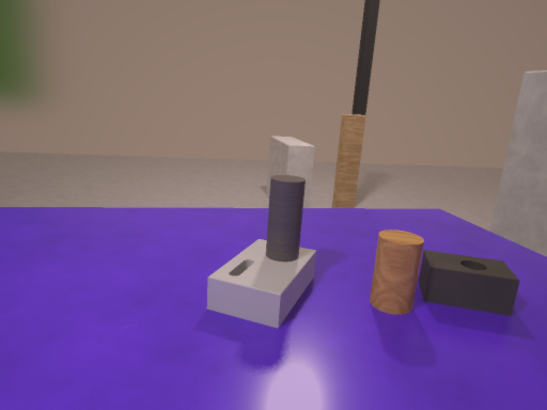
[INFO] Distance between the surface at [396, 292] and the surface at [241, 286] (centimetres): 11
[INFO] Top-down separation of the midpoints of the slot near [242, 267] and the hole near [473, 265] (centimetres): 18
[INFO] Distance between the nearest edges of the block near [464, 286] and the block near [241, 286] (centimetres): 9
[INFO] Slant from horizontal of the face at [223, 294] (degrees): 90
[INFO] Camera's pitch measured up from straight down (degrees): 75
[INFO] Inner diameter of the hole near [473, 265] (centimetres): 2
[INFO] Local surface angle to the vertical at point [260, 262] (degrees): 90
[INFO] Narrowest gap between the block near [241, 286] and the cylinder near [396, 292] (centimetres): 5
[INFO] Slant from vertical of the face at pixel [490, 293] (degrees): 0
